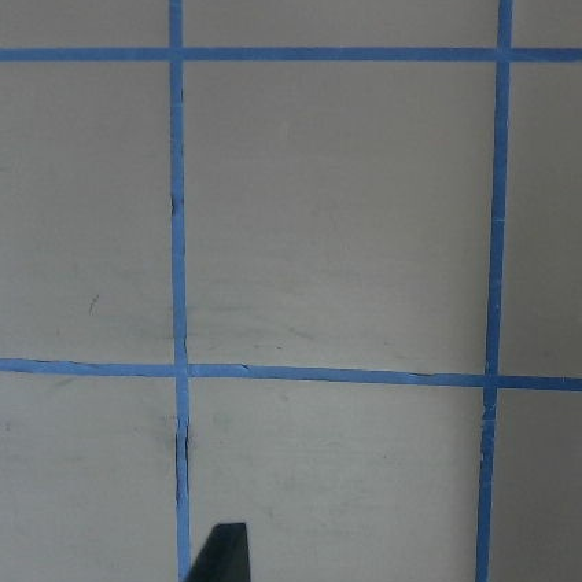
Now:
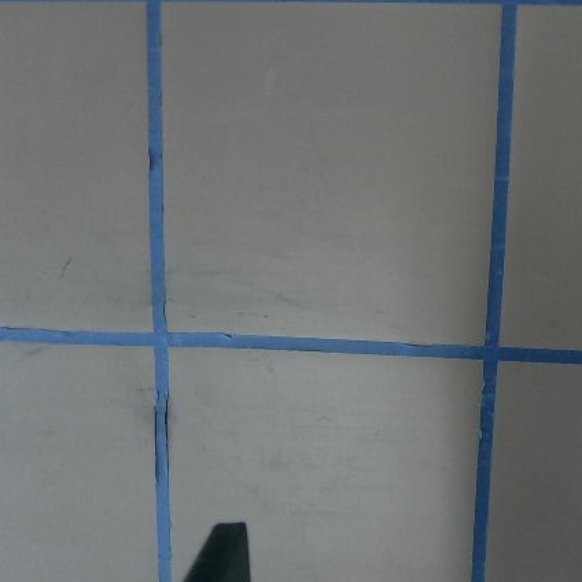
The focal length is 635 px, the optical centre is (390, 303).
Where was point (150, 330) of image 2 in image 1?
[171, 362]
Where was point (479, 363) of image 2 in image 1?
[480, 390]
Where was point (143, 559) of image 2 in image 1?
[164, 578]
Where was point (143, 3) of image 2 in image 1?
[166, 63]
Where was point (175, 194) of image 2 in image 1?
[195, 236]
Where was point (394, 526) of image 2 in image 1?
[401, 545]
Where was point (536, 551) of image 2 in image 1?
[535, 567]
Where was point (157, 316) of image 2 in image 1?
[178, 349]
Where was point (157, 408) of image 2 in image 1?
[177, 435]
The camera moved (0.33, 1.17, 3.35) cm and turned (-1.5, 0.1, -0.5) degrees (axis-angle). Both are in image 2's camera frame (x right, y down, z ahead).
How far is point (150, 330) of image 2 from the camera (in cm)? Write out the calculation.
In image 1: (171, 362)
Lens distortion: small
Corrected for the turn = (171, 362) rotated by (1.5, -0.1, 0.5) degrees = (170, 343)
Parallax in x = 170 − 150 = 20 px
Pixels from centre = 170 − 390 = -220 px
Depth = (focal length × move right − pixels from centre × move ahead) / parallax = (635 × 0.33 − (-220) × 3.35) / 20 = (209.55 − (-737)) / 20 = 946.55 / 20 = 47.3 cm
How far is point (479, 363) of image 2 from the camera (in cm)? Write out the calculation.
In image 1: (480, 390)
Lens distortion: small
Corrected for the turn = (480, 390) rotated by (1.5, -0.1, 0.5) degrees = (478, 374)
Parallax in y = 374 − 363 = 11 px
Pixels from centre = 374 − 303 = 71 px
Depth = (focal length × move down − pixels from centre × move ahead) / parallax = (635 × 1.17 − 71 × 3.35) / 11 = (742.95 − 237.85) / 11 = 505.1 / 11 = 45.9 cm
